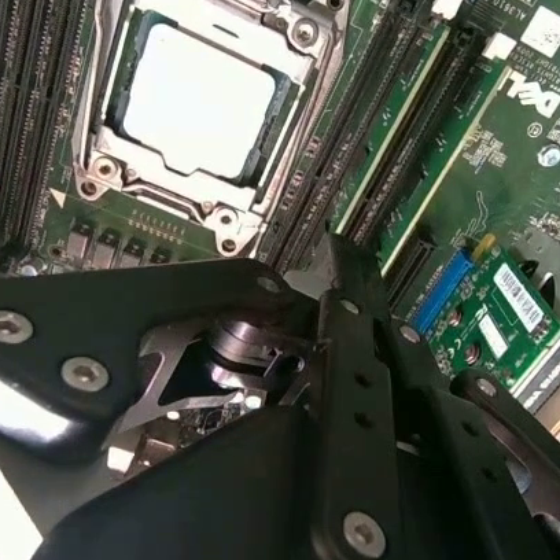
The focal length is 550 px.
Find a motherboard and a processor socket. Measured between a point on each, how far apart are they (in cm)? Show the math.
Motherboard: pixel (527, 136), depth: about 19.4 cm
Processor socket: pixel (214, 72), depth: about 17.6 cm
Difference across the image: about 11.0 cm
Depth difference = 19.4 - 17.6 = 1.8 cm
Distance = sqrt(difference across the image^2 + depth difference^2) = sqrt(11.0^2 + 1.8^2) = 11.1 cm
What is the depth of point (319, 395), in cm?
9.0
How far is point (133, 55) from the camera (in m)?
0.175
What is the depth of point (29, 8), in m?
0.171
